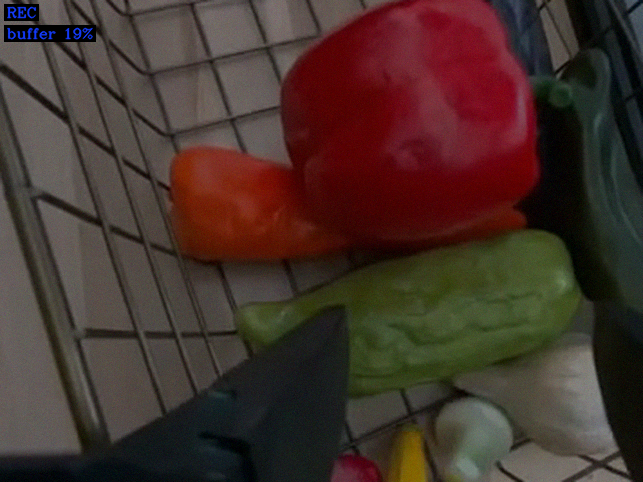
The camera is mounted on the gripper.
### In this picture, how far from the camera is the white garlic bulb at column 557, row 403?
0.212 meters

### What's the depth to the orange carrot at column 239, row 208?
0.215 meters

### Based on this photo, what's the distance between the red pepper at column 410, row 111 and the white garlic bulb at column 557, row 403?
0.125 meters

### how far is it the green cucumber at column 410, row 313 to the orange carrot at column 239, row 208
0.071 meters

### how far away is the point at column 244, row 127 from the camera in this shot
0.266 meters

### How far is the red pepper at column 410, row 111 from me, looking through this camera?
0.172 meters

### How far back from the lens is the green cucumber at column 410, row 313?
0.204 meters

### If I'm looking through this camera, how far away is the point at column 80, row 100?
0.260 meters

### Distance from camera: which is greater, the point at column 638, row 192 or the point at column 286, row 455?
the point at column 638, row 192

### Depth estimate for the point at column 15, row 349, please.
0.231 meters

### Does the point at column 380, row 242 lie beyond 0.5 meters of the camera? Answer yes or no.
no

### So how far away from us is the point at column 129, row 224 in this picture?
0.248 meters

